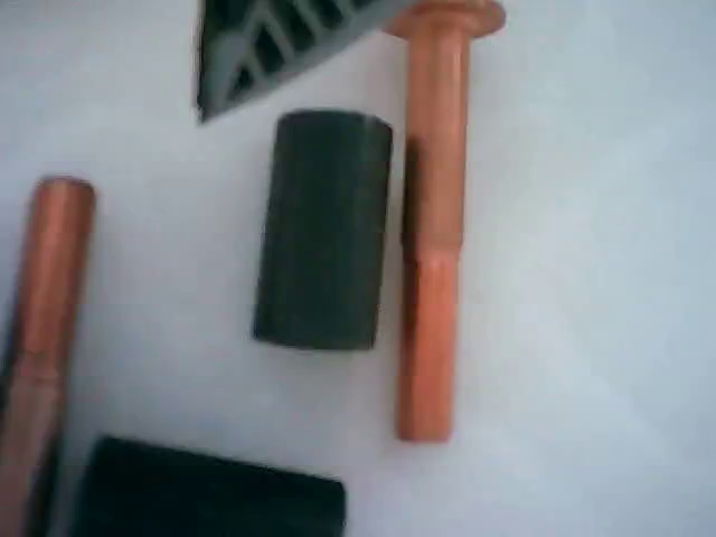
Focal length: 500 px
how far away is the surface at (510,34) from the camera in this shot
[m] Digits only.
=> 0.170
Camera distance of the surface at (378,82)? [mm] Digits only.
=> 170
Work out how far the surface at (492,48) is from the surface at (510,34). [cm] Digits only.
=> 0.7
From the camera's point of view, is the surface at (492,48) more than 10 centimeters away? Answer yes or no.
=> Yes
